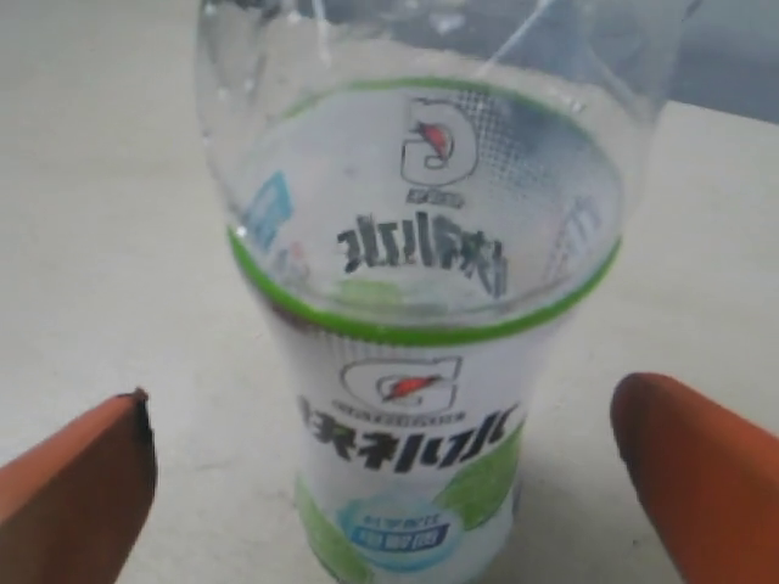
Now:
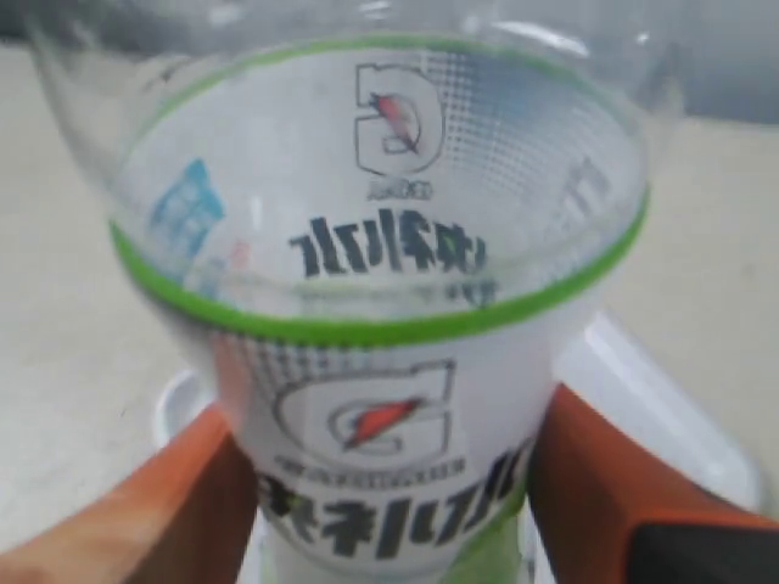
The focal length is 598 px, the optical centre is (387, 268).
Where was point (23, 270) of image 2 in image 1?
[111, 339]
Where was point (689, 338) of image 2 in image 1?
out of view
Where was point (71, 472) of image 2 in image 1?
out of view
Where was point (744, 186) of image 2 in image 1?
out of view
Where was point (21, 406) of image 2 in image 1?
out of view
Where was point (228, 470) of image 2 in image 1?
on the gripper
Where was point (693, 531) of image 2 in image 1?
on the gripper
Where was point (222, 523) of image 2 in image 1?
on the gripper
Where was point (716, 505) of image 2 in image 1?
on the gripper
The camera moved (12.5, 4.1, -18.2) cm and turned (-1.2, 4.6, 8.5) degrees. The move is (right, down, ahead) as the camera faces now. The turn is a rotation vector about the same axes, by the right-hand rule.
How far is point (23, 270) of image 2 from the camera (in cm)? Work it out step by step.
In image 1: (111, 339)
Lens distortion: small
Without the rotation = (111, 339) rotated by (1.2, -4.6, -8.5) degrees = (65, 374)
Parallax in y = 374 - 270 = 104 px
Pixels from centre = 374 - 268 = 106 px
Depth = (focal length * move down - pixels from centre * move ahead) / parallax = (598 * 4.1 - 106 * (-18.2)) / 104 = (2451.8 - (-1929.2)) / 104 = 4381 / 104 = 42.1 cm
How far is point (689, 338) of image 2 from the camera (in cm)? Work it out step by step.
In image 1: out of view, so can't triangulate
Depth by eye: about 35.9 cm
